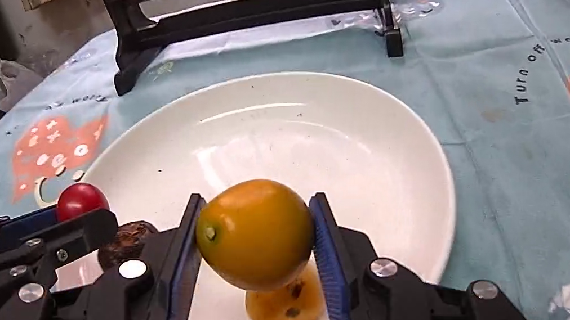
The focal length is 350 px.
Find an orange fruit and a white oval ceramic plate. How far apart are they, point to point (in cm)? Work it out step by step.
Orange fruit: pixel (255, 231), depth ~ 9.4 cm
White oval ceramic plate: pixel (336, 135), depth ~ 25.6 cm
Offset across the image ~ 6.2 cm
Depth offset = 25.6 - 9.4 = 16.2 cm
Total distance = sqrt(offset across the image**2 + depth offset**2) = sqrt(6.2**2 + 16.2**2) = 17.3 cm
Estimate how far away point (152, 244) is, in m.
0.09
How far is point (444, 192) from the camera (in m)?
0.16
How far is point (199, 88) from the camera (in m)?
0.38
